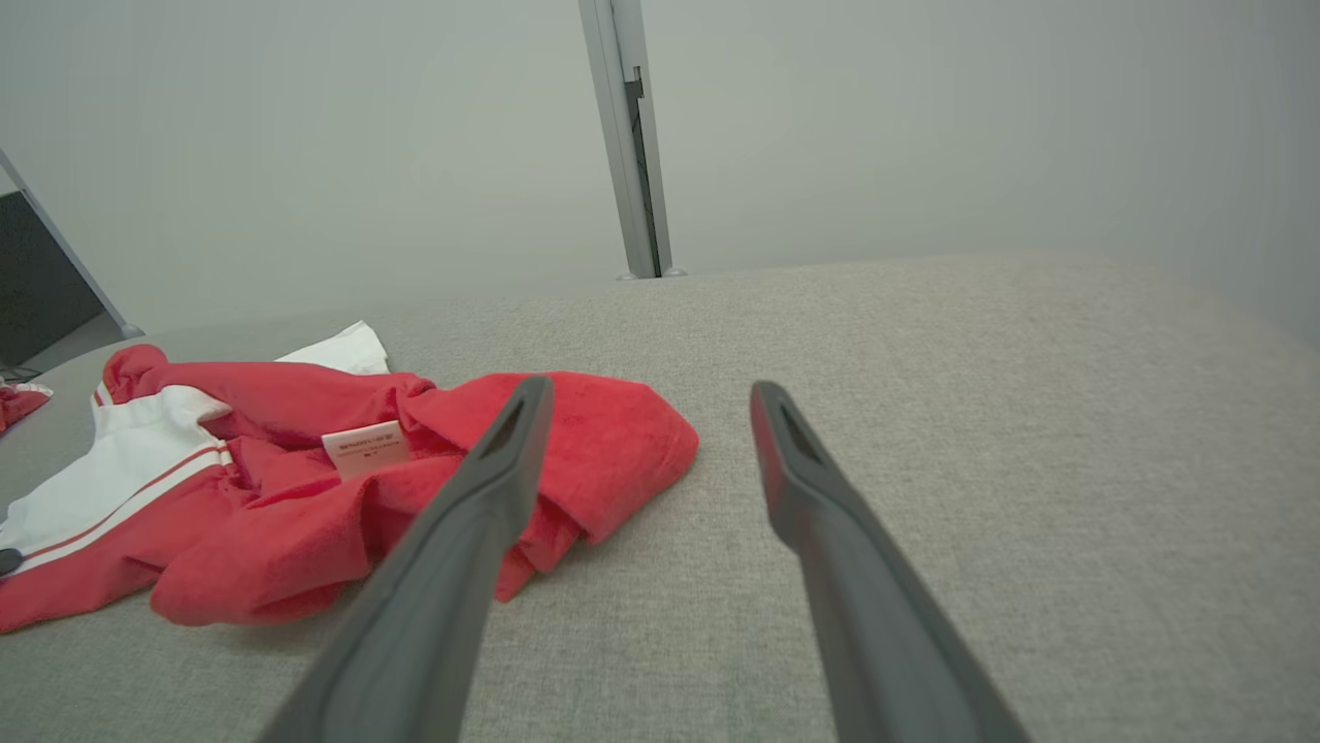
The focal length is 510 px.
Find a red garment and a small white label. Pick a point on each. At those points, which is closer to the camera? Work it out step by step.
Red garment: pixel (250, 543), depth ≈ 15.5 cm
Small white label: pixel (368, 447), depth ≈ 18.2 cm
Depths: 15.5 < 18.2
Closer: red garment
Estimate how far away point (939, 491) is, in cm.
19.8
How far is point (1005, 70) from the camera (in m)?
0.54
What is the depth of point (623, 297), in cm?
39.1
